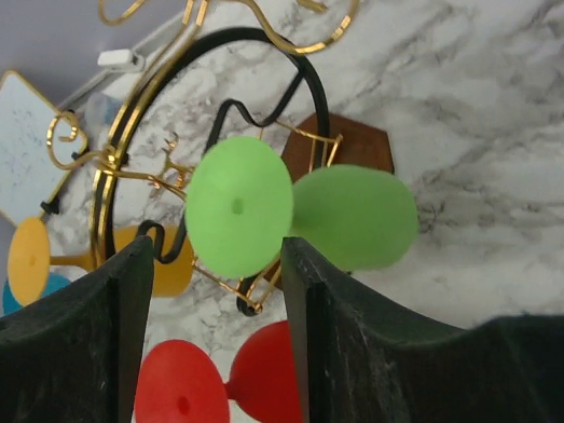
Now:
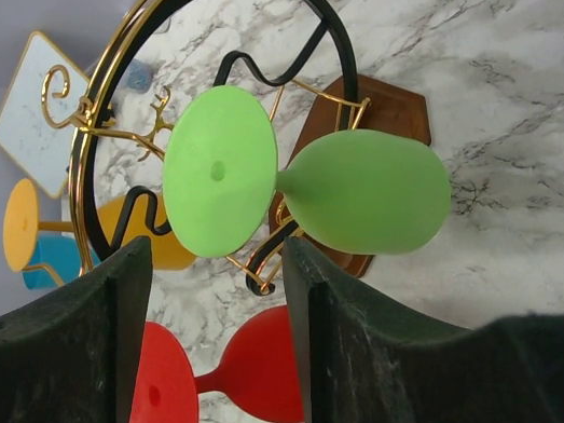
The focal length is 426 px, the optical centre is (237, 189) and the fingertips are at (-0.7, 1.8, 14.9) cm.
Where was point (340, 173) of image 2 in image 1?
[334, 203]
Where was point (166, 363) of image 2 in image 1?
[194, 373]
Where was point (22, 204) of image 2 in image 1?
[28, 241]
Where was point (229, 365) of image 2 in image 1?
[239, 375]
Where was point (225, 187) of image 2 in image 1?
[244, 220]
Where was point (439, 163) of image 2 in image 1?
[406, 190]
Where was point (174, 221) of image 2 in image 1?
[198, 250]
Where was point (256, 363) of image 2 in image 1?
[263, 372]
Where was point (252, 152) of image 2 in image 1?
[272, 191]
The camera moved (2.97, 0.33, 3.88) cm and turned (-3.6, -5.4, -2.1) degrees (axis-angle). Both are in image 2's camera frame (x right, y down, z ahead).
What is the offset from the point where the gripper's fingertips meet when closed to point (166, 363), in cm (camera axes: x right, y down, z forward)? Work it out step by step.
Match in image 1: (194, 373)
Lens distortion: small
Without the rotation = (194, 373) rotated by (3.6, 5.4, 2.1) degrees = (229, 340)
Parallax in x = 229 - 166 = 63 px
Pixels from centre = 229 - 237 = -8 px
Depth = (focal length × move right - pixels from centre × move ahead) / parallax = (426 × 2.97 - (-8) × 3.88) / 63 = (1265.22 - (-31.04)) / 63 = 1296.26 / 63 = 20.6 cm
Right of the camera = (x - centre x) × depth / focal length = (166 - 237) × 20.6 / 426 = -3.4 cm
Down from the camera = (y - centre y) × depth / focal length = (363 - 189) × 20.6 / 426 = 8.4 cm
From the fingertips = (right, down, depth) - fingertips = (-3.4, 8.4, 20.6) - (-0.7, 1.8, 14.9) = (-2.7, 6.6, 5.7) cm
Would closing now pinch that exact spot? no
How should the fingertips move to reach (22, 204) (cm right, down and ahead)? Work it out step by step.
Match in image 1: (28, 241)
Lens distortion: small
Without the rotation = (28, 241) rotated by (3.6, 5.4, 2.1) degrees = (75, 206)
Parallax in x = 75 - 22 = 53 px
Pixels from centre = 75 - 237 = -162 px
Depth = (focal length × move right - pixels from centre × move ahead) / parallax = (426 × 2.97 - (-162) × 3.88) / 53 = (1265.22 - (-628.56)) / 53 = 1893.78 / 53 = 35.7 cm
Right of the camera = (x - centre x) × depth / focal length = (22 - 237) × 35.7 / 426 = -18.0 cm
Down from the camera = (y - centre y) × depth / focal length = (204 - 189) × 35.7 / 426 = 1.3 cm
From the fingertips = (right, down, depth) - fingertips = (-18.0, 1.3, 35.7) - (-0.7, 1.8, 14.9) = (-17.3, -0.5, 20.8) cm
Would closing now pinch that exact spot? no
